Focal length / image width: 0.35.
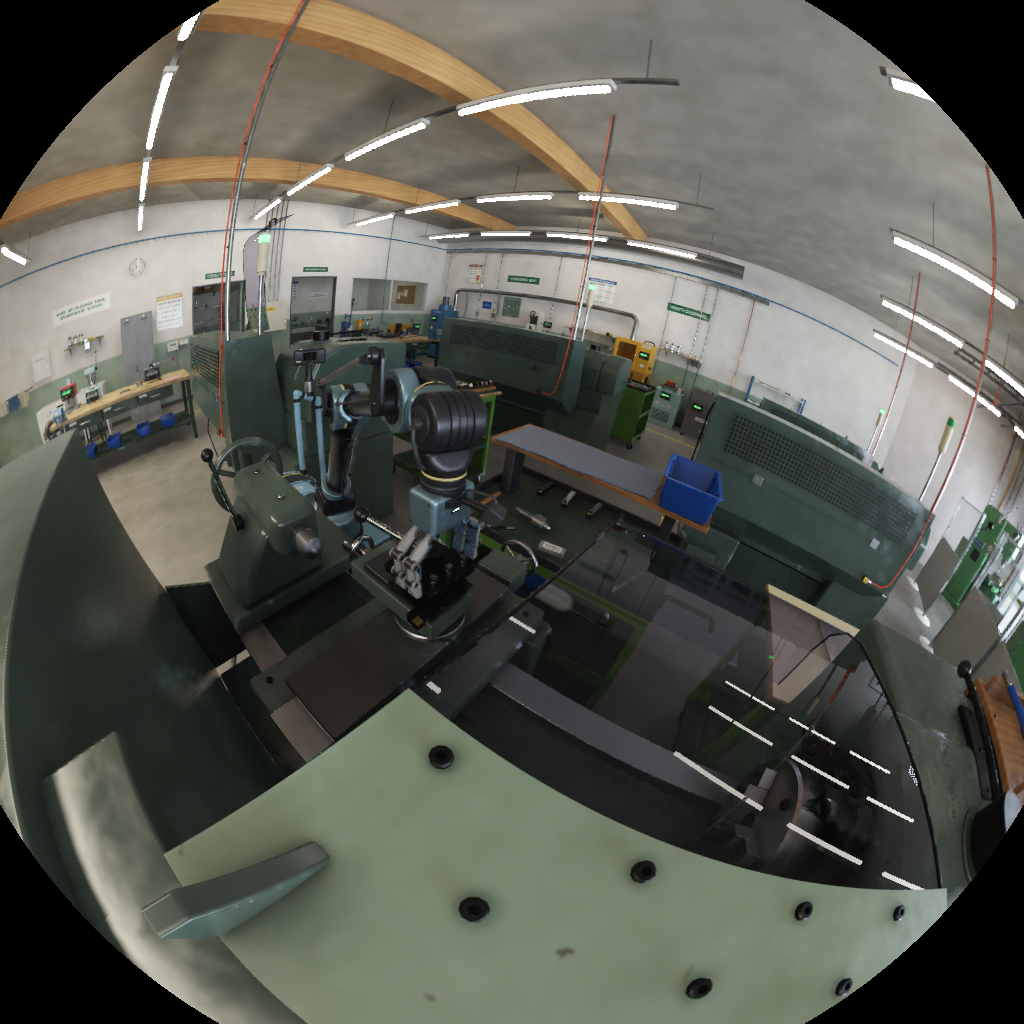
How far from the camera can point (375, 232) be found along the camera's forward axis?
590.2 centimetres

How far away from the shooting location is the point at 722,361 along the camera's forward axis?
5.571 meters

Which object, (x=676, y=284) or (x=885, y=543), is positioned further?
(x=676, y=284)

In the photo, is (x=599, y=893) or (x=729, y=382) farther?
(x=729, y=382)

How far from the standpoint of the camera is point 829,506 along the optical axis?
55.26 inches

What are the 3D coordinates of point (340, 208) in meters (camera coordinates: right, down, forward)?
(-3.595, -6.362, 4.893)

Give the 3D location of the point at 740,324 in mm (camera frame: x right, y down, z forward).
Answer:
(4296, -3525, 5066)

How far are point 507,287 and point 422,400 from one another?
875.6 cm

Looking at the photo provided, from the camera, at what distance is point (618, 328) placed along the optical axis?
6470 mm

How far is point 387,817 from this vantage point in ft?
0.337

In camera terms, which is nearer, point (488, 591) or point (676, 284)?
point (488, 591)

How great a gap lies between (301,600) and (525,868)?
2.689 feet

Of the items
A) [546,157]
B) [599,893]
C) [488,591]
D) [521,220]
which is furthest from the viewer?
[521,220]

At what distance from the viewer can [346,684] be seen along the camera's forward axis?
47.8 cm

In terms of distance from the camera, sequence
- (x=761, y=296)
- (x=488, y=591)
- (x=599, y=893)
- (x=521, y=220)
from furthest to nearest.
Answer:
(x=521, y=220) > (x=761, y=296) > (x=488, y=591) > (x=599, y=893)

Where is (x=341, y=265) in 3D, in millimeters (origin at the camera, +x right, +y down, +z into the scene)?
(-3681, -5321, 5762)

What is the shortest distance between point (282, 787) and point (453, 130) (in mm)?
4881

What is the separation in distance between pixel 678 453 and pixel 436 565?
533.0 centimetres

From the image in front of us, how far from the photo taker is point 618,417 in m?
4.561

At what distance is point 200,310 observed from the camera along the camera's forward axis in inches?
222.42

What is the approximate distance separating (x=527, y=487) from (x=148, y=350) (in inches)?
259.25

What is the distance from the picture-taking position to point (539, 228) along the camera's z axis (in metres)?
6.310

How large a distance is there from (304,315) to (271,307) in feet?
14.792
